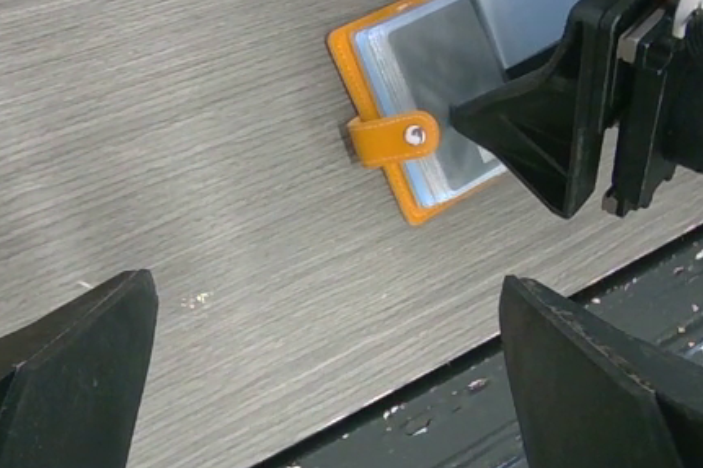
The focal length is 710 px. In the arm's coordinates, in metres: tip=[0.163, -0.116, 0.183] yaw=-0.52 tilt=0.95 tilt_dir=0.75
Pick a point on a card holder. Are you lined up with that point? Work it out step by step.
Card holder: pixel (426, 52)
Spot straight below the gripper: (175, 245)
Error right in the picture ≈ 0.125 m
Error up in the picture ≈ 0.096 m
Picture right, in the arm's axes = (cos(yaw), sin(yaw)) = (cos(-0.52), sin(-0.52)) = (0.868, -0.497)
Picture up, in the arm's axes = (-sin(yaw), cos(yaw)) = (0.497, 0.868)
Move = error right × picture right + error up × picture up = 0.125 × (0.868, -0.497) + 0.096 × (0.497, 0.868) = (0.156, 0.021) m
Goal = tip + move = (0.163, -0.116) + (0.156, 0.021) = (0.319, -0.095) m
Length of the move = √(0.156² + 0.021²) = 0.157 m
Lined up (within 0.02 m)? 0.157 ≥ 0.02, so no
